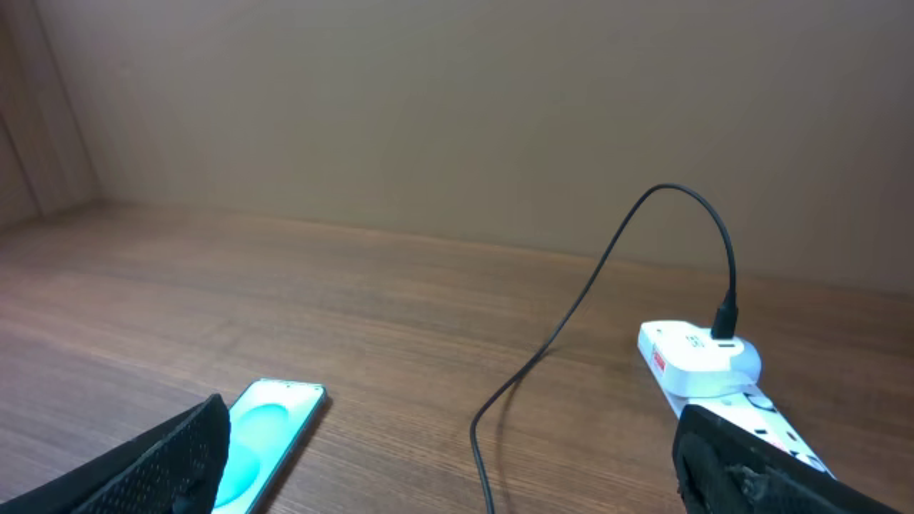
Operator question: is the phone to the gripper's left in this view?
yes
